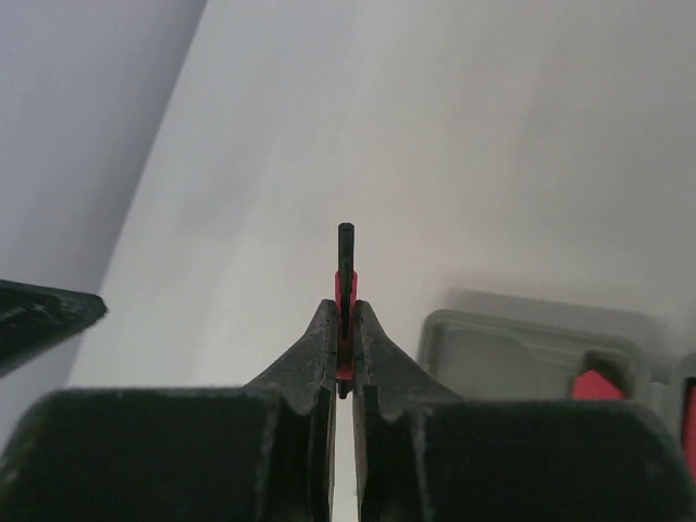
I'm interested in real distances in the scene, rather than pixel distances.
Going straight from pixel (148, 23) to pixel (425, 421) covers 29 in.
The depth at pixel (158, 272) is 19 in.
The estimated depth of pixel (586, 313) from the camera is 10 in.
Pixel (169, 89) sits 25 in from the camera.
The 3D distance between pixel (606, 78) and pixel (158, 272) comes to 18 in.
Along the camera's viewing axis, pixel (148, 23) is 24 in out.
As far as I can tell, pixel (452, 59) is 13 in from the camera.
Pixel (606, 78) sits 11 in from the camera.
